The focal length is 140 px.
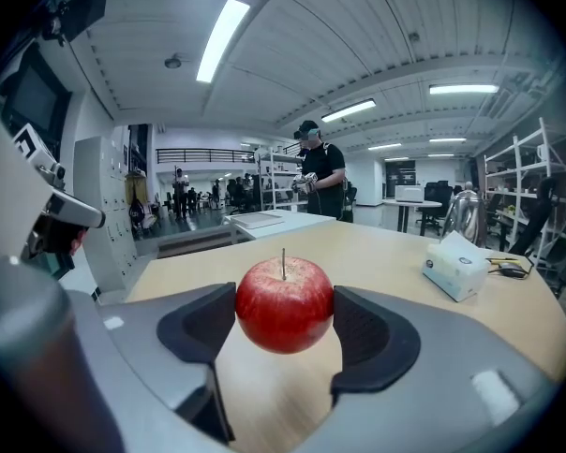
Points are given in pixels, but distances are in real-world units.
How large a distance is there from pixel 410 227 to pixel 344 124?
3266 mm

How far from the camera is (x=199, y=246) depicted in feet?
7.65

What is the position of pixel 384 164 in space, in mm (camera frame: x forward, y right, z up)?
(4419, 3914, 2348)

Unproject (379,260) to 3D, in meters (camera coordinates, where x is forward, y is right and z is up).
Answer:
(0.362, 0.282, -0.104)

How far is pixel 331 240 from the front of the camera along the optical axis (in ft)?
1.85

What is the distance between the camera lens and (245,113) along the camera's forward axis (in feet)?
8.60

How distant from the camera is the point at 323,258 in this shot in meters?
0.42

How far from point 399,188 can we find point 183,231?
4.04 m

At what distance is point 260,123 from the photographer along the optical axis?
3050 millimetres

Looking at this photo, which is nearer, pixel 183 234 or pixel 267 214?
pixel 267 214

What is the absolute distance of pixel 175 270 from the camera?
37.8 cm

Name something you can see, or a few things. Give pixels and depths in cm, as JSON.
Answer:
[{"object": "red apple", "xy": [285, 303], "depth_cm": 7.2}]

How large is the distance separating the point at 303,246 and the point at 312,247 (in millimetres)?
36

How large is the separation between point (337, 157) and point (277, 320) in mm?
1333

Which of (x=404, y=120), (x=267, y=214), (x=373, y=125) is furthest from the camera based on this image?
(x=373, y=125)

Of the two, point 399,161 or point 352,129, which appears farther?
point 399,161

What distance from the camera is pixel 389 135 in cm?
340.1

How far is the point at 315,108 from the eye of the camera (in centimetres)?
227.5
